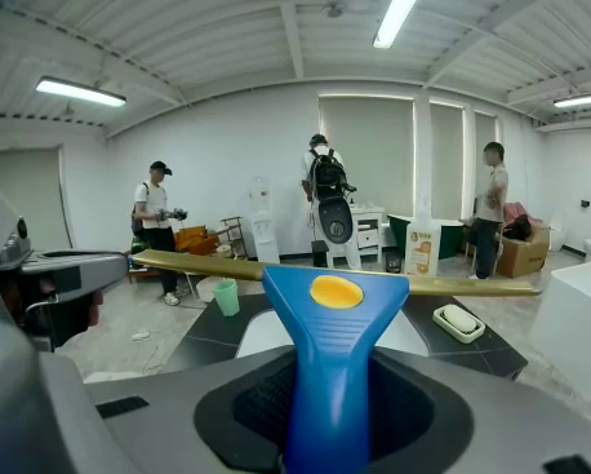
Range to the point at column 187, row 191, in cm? ~332.4 cm
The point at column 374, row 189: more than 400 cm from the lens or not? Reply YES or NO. NO
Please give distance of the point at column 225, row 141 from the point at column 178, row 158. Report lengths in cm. ~91.5 cm
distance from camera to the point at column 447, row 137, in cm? ~266.0 cm
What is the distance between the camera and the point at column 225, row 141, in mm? ~3074 mm
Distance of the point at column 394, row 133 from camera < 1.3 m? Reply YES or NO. NO
